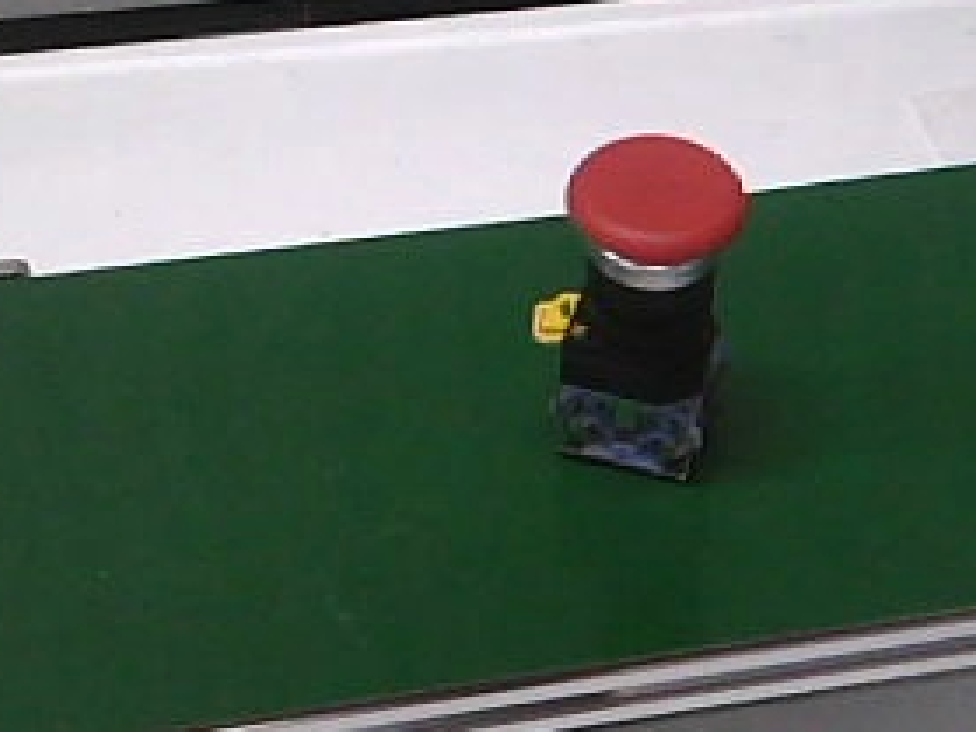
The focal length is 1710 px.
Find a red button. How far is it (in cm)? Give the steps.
Location: (645, 197)
Edges: (568, 199), (746, 199)
Size in pixels = 746 - 568 = 178 px
Physical size: about 3.6 cm
Distance = focal length * physical size / size in pixels = 1710 * 3.6 / 178 = 34.6 cm
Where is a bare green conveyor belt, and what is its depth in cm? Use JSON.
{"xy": [155, 499], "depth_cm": 39.8}
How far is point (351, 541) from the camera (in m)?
0.391
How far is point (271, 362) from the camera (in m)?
0.428
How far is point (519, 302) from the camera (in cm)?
44.3
